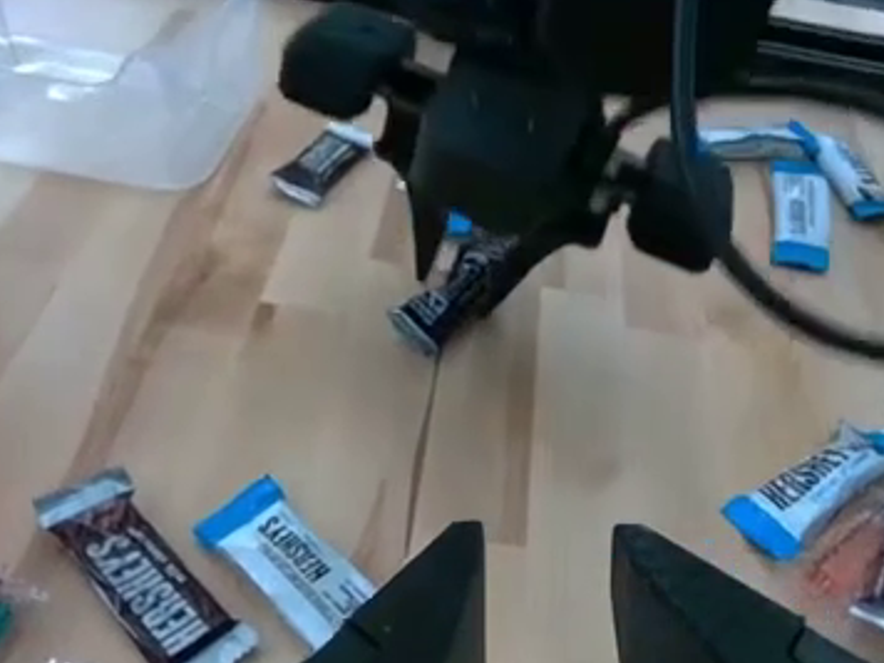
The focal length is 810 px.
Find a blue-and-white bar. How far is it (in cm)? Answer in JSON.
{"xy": [289, 554], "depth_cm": 27.7}
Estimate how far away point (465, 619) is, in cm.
7.7
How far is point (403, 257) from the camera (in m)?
0.41
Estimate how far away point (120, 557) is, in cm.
27.0
